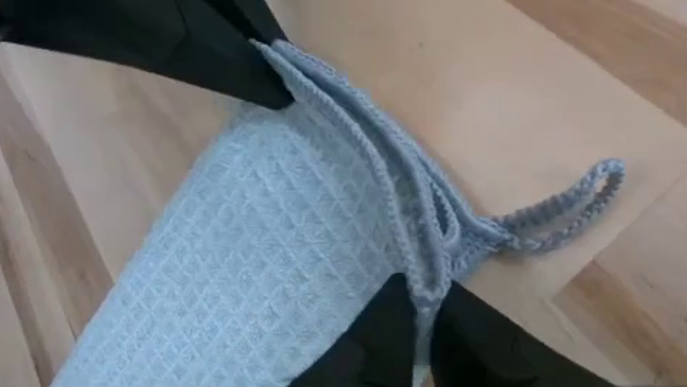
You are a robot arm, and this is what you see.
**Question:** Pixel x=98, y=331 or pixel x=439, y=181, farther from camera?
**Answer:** Pixel x=98, y=331.

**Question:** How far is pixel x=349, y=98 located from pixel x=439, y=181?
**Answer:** 34 mm.

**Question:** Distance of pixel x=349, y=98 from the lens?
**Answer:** 127 mm.

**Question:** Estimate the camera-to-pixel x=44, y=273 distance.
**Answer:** 253 mm.

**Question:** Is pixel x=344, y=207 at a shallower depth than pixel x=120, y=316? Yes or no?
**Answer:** Yes.

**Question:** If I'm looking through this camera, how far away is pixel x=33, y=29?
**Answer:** 105 mm.

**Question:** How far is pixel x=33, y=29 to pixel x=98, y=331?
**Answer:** 125 mm.

